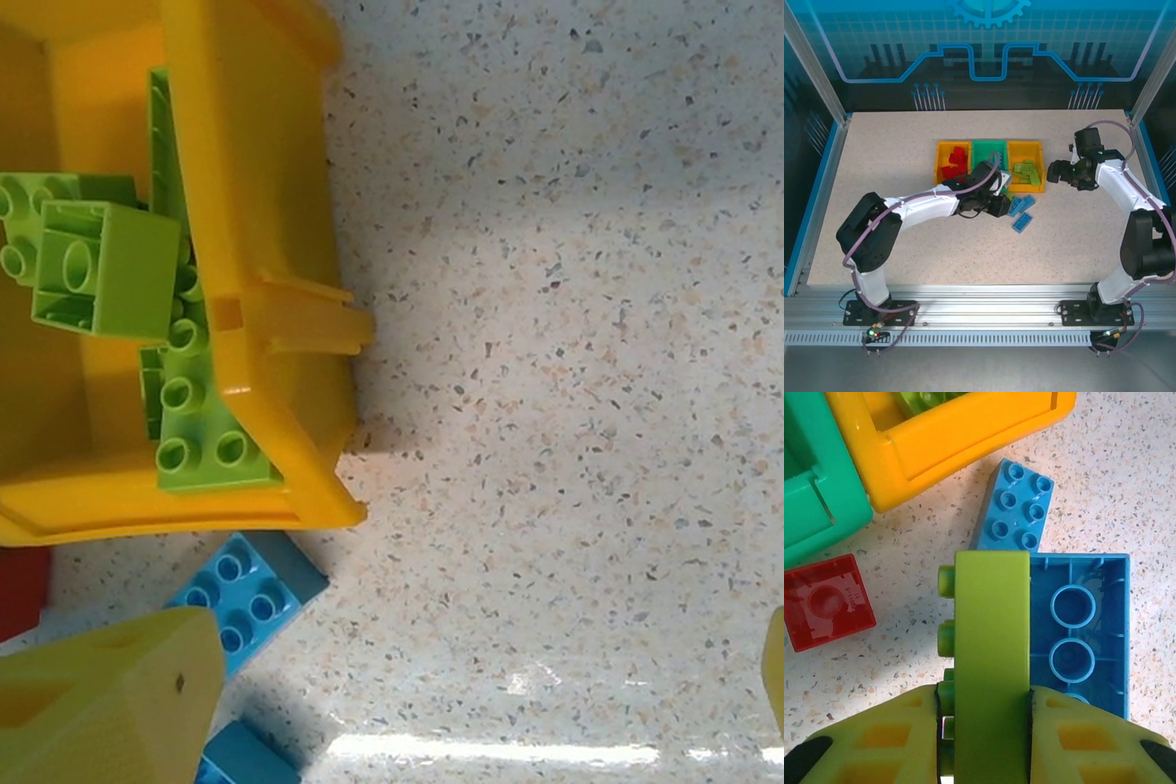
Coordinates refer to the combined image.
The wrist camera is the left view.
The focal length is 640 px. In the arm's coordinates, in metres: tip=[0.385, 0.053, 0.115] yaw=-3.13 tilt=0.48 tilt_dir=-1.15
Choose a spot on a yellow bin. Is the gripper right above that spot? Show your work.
Yellow bin: at (266, 330)
Where the gripper would land: (561, 506)
Gap right in the picture: about -0.054 m
Gap up in the picture: about 0.050 m
Picture right, in the arm's axes = (cos(yaw), sin(yaw)) = (cos(-3.13), sin(-3.13)) = (-1.000, -0.012)
Picture up, in the arm's axes = (-sin(yaw), cos(yaw)) = (0.012, -1.000)
Move = gap right * picture right + gap up * picture up = -0.054 * (-1.000, -0.012) + 0.050 * (0.012, -1.000) = (0.055, -0.049) m
New position = tip + move = (0.385, 0.053) + (0.055, -0.049) = (0.440, 0.004) m
Length of the move = sqrt(0.055^2 + (-0.049)^2) = 0.074 m
Lined up (within 0.02 m)? 0.074 >= 0.02, so no
